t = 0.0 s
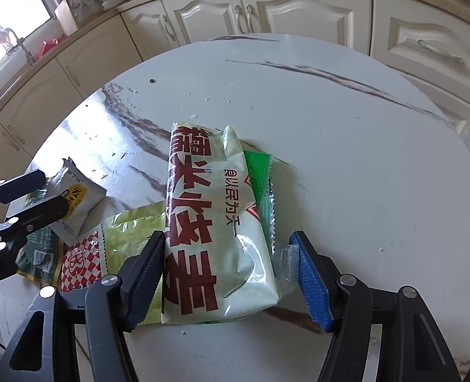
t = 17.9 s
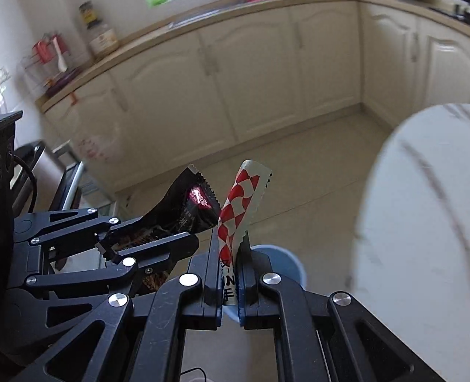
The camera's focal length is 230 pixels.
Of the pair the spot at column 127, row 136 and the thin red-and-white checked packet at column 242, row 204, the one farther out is the spot at column 127, row 136.
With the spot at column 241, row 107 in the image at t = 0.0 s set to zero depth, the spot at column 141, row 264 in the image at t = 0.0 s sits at -12.3 cm.
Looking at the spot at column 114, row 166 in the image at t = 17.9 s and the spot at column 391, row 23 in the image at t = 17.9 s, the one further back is the spot at column 114, row 166 in the image at t = 17.9 s.
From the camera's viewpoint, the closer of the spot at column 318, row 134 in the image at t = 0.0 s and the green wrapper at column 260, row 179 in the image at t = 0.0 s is the green wrapper at column 260, row 179 in the image at t = 0.0 s.
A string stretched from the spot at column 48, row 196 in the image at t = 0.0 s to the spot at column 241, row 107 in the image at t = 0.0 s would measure 19.3 cm.
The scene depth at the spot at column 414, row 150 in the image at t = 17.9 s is 20.2 cm.
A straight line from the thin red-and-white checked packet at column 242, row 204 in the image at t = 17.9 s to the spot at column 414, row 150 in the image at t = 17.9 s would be 23.9 cm long.
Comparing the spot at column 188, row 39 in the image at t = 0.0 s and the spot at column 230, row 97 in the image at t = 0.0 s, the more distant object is the spot at column 188, row 39 in the image at t = 0.0 s.
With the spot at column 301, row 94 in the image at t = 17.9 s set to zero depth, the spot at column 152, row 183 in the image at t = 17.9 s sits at 19.3 cm.
